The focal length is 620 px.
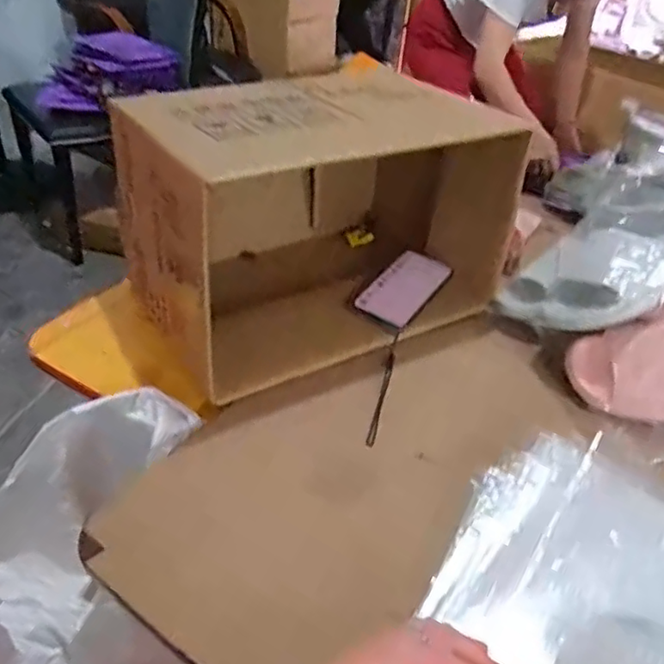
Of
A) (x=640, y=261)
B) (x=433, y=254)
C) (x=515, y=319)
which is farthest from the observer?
(x=433, y=254)

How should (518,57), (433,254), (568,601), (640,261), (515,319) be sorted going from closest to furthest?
(568,601) < (640,261) < (515,319) < (433,254) < (518,57)

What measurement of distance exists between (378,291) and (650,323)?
12.59 inches

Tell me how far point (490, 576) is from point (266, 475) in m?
0.22

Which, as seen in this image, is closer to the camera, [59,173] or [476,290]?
[476,290]

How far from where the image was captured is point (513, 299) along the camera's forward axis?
2.665ft

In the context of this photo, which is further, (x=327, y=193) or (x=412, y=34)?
(x=412, y=34)

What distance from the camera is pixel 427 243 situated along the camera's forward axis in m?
0.89

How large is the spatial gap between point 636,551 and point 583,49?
193.1 centimetres

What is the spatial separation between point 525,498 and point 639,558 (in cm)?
10.6

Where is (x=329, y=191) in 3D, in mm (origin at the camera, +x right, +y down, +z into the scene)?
(-3, -215, 939)

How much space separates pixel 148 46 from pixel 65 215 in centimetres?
63.3

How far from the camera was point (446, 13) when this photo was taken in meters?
2.07

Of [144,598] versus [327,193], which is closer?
[144,598]

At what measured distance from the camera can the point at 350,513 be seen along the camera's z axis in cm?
59.9

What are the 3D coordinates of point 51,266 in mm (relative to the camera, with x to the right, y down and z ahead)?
(-969, -227, 2123)

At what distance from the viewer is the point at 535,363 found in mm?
801

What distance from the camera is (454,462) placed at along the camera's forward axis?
24.59 inches

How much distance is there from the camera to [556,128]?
6.868 ft

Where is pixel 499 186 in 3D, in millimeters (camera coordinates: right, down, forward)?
(211, -184, 775)

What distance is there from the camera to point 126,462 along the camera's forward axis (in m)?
0.71

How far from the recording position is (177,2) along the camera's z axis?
6.663ft
